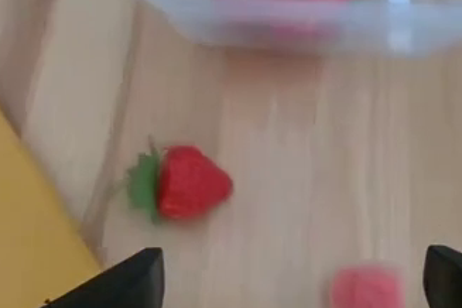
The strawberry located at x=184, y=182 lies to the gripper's left.
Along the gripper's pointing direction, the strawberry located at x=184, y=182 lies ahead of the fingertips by 0.079 m.
